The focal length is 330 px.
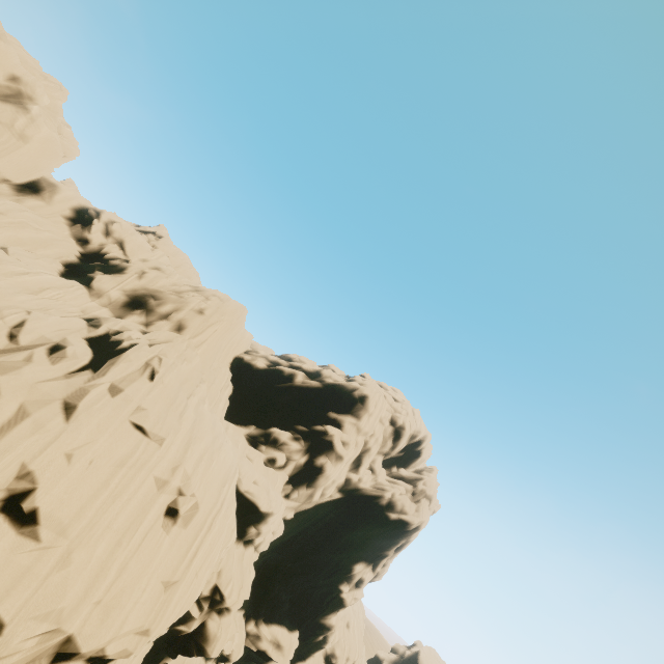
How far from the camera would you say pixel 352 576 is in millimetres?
39031

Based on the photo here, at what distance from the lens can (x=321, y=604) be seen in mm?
38656

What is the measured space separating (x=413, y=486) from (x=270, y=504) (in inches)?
868

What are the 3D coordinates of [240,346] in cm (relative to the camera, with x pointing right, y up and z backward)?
(-1006, -153, -3638)

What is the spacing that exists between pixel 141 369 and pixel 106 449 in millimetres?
4609

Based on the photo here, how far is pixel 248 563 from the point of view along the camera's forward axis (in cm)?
2534

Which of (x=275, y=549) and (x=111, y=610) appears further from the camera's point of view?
(x=275, y=549)

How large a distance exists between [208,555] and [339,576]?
28391mm

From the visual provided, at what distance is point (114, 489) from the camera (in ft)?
45.7

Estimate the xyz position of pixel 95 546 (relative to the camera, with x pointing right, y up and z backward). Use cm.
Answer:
(-920, -835, -1294)

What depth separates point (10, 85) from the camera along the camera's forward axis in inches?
925

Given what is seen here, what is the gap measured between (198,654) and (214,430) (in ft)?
46.2

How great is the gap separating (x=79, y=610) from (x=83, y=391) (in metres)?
8.02

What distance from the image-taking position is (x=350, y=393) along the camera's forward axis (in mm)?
35062

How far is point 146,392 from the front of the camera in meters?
16.4

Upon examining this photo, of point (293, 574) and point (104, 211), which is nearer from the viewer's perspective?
point (104, 211)

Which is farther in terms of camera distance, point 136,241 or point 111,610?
point 136,241

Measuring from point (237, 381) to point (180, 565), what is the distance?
20.4 m

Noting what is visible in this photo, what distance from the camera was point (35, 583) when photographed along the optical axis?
36.9 feet

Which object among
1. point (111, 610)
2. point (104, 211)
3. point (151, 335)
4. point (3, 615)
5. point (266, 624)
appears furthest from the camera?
point (266, 624)

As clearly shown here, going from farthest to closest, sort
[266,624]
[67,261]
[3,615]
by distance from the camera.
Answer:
[266,624] → [67,261] → [3,615]

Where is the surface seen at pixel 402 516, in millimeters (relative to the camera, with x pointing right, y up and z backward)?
(7706, -20263, -36531)

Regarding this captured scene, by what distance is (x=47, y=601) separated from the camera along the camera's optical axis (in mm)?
11266
